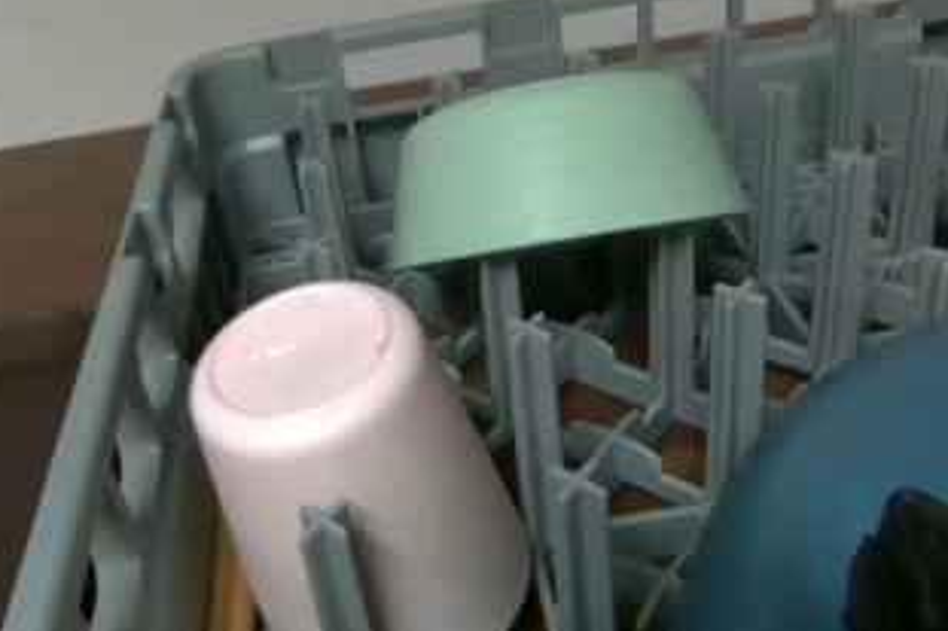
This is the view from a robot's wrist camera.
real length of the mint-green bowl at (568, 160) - 10 cm
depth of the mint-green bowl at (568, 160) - 28 cm
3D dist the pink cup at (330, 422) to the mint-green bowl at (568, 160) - 12 cm
